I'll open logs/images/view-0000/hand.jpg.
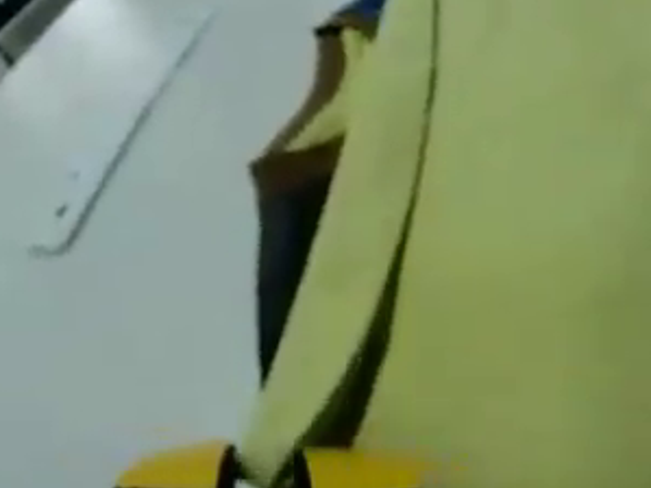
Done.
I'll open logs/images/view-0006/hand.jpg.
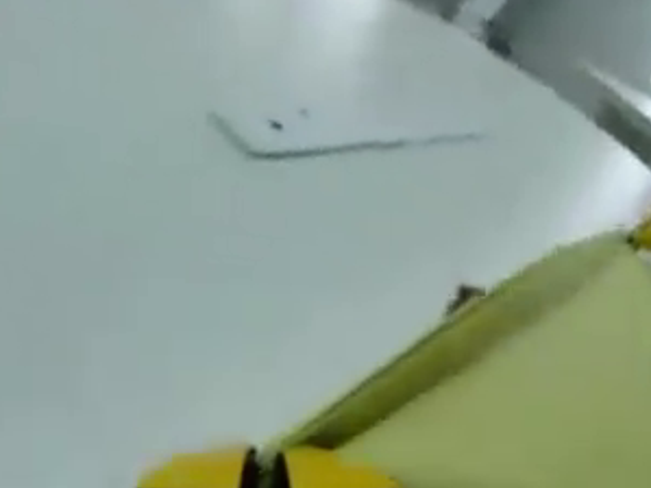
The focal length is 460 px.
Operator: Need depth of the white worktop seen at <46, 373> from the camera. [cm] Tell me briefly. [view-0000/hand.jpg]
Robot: It's roughly 19.0 cm from the lens.
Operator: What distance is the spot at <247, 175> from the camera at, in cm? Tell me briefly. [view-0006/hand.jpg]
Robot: About 23.1 cm.
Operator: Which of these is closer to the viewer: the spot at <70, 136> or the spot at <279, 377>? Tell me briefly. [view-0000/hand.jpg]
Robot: Going with the spot at <279, 377>.
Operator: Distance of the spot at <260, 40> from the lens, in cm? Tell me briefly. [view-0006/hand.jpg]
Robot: Roughly 40.8 cm.
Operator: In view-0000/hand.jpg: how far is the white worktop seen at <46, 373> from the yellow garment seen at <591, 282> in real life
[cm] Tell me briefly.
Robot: Straight line: 23.2 cm.
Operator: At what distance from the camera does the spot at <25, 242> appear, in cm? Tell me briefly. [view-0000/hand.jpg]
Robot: That's 27.2 cm.
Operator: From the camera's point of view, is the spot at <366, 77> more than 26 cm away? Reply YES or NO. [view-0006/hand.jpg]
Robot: YES
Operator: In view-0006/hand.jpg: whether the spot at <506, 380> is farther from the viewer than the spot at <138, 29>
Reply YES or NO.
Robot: NO
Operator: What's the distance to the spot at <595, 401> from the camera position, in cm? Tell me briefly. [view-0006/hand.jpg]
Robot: I'd say 16.5 cm.
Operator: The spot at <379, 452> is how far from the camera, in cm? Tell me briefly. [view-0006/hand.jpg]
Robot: Roughly 12.9 cm.
